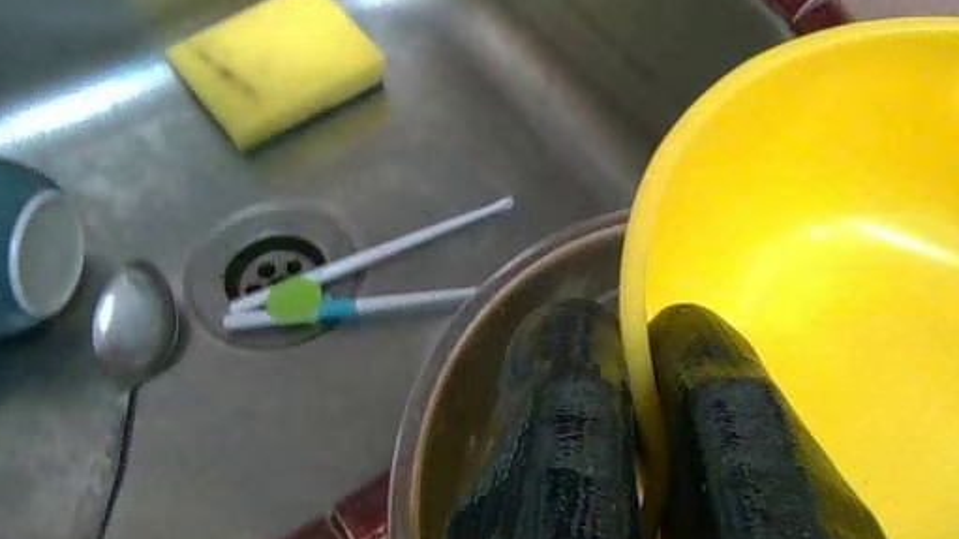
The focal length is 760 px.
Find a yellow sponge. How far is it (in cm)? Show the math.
Position in the image: (284, 59)
Opposite edges: (202, 102), (355, 23)
Size in the image = √((355 - 202)² + (102 - 23)²) = 172 px
Real size ≈ 9.4 cm
Distance from the camera = focal length × real size / size in the image = 760 × 9.4 / 172 = 41.5 cm
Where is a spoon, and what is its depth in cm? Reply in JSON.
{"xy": [134, 323], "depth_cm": 34.9}
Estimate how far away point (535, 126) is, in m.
0.441
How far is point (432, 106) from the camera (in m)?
0.446
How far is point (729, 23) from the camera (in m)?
0.325
